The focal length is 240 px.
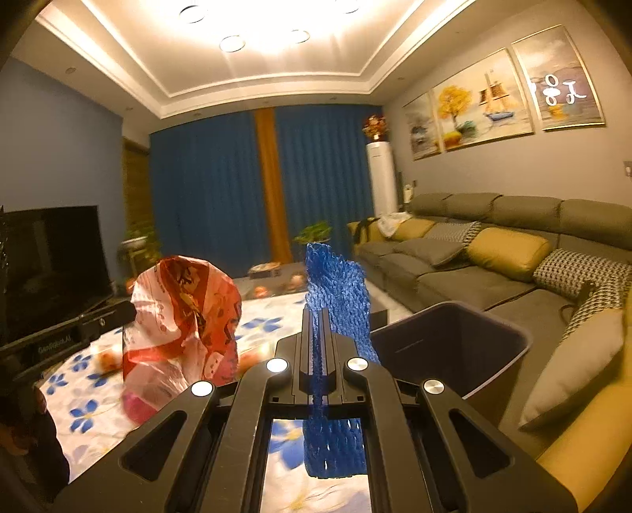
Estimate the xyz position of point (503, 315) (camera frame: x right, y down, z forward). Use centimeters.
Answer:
(83.0, 25.2, 81.2)

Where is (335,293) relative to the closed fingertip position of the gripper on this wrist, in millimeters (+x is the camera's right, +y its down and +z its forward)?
(13, -13, 32)

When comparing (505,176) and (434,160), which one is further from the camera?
(434,160)

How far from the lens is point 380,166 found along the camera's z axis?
3046mm

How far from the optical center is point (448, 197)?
213.7 cm

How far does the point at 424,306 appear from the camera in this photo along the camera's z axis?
1.425 meters

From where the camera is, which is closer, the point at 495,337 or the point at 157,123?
the point at 495,337

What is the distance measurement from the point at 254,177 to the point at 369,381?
3.371 metres

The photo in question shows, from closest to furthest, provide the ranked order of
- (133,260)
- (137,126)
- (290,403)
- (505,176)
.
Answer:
(290,403) → (505,176) → (133,260) → (137,126)

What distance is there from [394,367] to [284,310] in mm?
342

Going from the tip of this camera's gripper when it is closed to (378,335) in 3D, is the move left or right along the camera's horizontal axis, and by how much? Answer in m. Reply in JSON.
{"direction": "right", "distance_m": 0.111}

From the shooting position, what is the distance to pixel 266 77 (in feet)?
7.752

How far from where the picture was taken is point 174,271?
19.2 centimetres

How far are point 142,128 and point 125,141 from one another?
21.74 inches

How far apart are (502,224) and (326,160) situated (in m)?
2.481

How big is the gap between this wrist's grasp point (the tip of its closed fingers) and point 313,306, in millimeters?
21

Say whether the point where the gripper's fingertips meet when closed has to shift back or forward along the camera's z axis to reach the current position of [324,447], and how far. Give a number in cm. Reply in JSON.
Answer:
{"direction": "back", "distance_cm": 4.2}

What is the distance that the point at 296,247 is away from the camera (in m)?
3.405

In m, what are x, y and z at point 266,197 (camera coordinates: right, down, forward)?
(-0.652, -0.820, 3.214)

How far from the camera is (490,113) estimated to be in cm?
138.2

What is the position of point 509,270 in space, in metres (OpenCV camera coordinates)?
(1.179, 0.077, 1.123)

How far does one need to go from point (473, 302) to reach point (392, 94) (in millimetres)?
3065

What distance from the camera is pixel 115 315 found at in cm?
14.3

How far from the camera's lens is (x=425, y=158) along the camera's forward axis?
255.1cm

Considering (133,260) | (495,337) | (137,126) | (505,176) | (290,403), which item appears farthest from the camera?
(137,126)

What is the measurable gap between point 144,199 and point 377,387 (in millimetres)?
3624

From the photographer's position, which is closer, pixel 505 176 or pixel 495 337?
pixel 495 337
